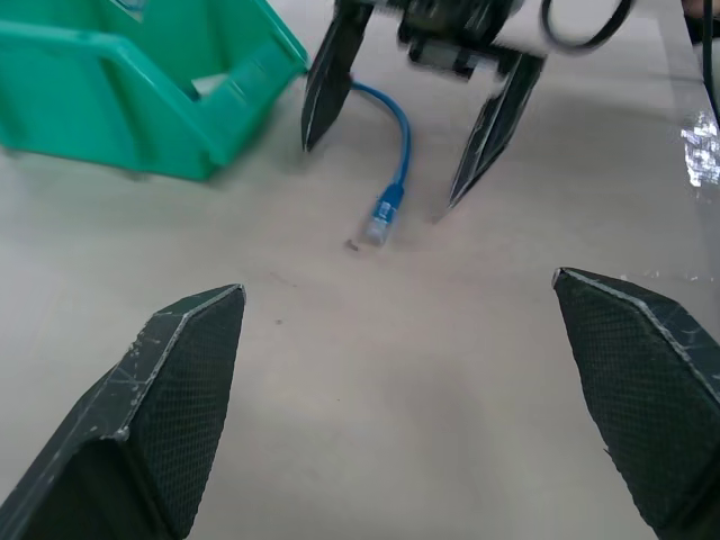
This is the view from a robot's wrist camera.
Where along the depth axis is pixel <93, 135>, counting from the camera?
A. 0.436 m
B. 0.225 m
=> B
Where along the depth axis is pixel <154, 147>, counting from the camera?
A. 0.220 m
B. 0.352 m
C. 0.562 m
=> A
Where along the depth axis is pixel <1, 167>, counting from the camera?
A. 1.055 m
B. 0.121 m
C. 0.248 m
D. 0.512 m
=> C
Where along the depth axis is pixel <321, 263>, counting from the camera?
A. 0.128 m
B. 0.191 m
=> B
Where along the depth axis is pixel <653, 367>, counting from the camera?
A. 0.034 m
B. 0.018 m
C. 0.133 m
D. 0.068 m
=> D
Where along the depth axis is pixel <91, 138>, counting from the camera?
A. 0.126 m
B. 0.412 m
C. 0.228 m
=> C
